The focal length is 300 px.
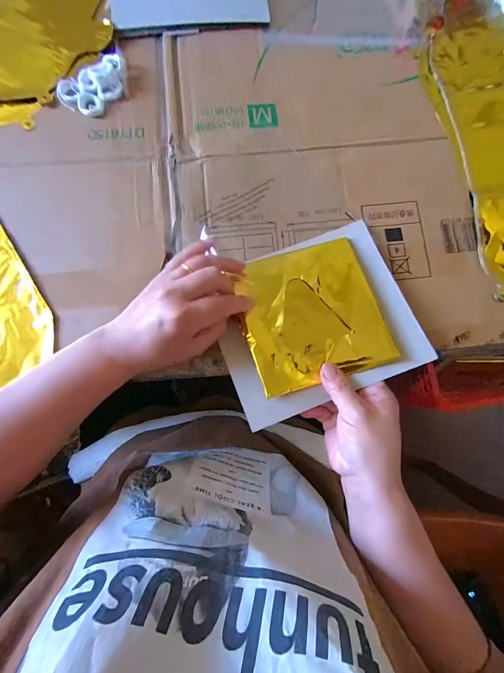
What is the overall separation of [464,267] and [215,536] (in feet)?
1.175

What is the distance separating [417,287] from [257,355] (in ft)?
0.632

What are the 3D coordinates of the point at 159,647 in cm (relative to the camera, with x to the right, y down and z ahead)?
(-4.8, 16.1, 15.5)

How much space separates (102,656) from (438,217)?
1.471 feet

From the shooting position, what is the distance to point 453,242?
13.13 inches

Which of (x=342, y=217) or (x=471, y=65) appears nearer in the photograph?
(x=342, y=217)

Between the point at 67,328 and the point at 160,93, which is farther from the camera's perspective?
the point at 160,93

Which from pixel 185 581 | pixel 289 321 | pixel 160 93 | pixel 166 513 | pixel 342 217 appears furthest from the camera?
pixel 160 93

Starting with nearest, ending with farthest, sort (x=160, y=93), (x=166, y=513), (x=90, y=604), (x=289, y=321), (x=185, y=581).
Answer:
1. (x=90, y=604)
2. (x=185, y=581)
3. (x=166, y=513)
4. (x=289, y=321)
5. (x=160, y=93)

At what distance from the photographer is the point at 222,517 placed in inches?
9.75

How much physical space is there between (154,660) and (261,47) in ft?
1.895

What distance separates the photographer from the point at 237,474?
0.328m

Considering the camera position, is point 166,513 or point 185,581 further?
point 166,513

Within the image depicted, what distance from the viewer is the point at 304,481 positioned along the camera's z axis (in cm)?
34.9

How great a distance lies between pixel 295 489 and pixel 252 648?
0.173 m

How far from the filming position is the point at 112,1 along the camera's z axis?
37.4 centimetres

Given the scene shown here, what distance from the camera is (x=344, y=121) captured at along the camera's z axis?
1.162 ft

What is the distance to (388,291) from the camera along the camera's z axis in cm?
30.0

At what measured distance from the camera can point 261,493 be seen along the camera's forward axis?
314mm

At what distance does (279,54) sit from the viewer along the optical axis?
1.226ft

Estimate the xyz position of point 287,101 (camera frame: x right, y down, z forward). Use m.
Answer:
(0.042, -0.281, 0.359)

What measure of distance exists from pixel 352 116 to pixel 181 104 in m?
0.205

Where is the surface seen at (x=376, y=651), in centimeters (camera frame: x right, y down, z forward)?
(7.3, 18.6, 17.6)
